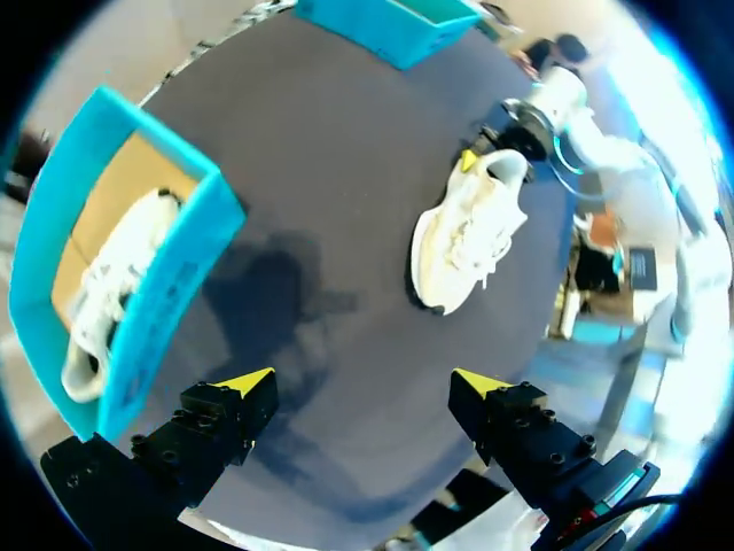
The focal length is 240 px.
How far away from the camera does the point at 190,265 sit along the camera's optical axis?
19.6 centimetres

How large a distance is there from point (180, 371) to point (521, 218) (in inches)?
20.46

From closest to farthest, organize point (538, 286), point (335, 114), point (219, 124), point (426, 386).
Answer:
1. point (219, 124)
2. point (335, 114)
3. point (426, 386)
4. point (538, 286)

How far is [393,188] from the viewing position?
340 millimetres

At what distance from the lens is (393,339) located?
1.132 ft

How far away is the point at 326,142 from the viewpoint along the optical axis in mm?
305

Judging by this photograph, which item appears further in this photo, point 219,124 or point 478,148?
point 478,148

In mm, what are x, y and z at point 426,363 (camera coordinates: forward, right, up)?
(365, 97, -131)

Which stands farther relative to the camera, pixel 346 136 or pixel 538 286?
pixel 538 286

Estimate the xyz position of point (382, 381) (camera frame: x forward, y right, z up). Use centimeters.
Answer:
(34.1, 2.6, -15.0)

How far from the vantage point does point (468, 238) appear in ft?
0.925

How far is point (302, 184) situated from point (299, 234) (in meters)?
0.070

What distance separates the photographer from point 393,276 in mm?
342

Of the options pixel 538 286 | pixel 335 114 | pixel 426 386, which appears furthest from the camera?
pixel 538 286

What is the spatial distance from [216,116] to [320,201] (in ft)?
0.731

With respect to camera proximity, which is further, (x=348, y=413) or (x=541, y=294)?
(x=541, y=294)

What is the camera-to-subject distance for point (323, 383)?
31.3cm

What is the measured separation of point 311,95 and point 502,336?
0.558 meters

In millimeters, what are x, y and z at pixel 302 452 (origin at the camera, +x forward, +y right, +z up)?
(303, -99, -269)

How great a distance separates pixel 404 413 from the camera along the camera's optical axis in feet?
1.168

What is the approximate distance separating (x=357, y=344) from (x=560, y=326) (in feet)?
8.136

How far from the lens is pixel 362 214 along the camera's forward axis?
326 mm

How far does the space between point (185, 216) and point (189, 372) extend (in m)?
0.234
